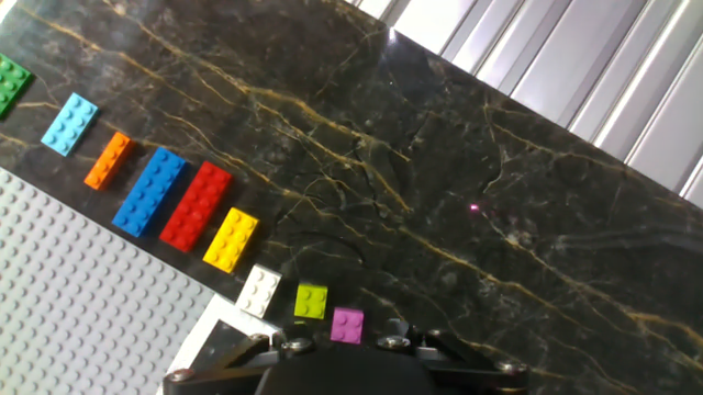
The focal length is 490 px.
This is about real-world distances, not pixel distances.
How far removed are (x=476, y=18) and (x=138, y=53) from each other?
0.637 feet

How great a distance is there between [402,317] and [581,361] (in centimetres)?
10.6

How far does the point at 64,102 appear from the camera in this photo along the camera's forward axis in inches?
10.81

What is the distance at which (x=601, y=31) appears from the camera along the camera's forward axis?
0.297 metres

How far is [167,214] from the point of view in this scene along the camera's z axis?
0.273 meters

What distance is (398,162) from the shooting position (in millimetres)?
284

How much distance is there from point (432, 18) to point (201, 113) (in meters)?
0.144

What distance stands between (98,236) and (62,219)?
2.2cm

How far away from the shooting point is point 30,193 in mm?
270

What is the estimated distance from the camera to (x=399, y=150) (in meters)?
0.284

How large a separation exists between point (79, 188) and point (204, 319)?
0.326 ft

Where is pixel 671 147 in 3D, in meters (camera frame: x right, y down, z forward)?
(0.188, -0.027, 0.295)

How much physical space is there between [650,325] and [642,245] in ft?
0.152

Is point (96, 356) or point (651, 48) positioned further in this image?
point (651, 48)

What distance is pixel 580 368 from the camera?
28.4 cm

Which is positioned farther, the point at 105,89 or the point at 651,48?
the point at 651,48

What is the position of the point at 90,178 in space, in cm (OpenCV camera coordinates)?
(-13.9, -0.8, 26.2)

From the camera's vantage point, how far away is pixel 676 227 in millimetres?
291

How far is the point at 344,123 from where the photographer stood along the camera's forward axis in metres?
0.283

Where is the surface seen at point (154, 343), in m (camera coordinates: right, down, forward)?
(-0.108, 0.081, 0.268)
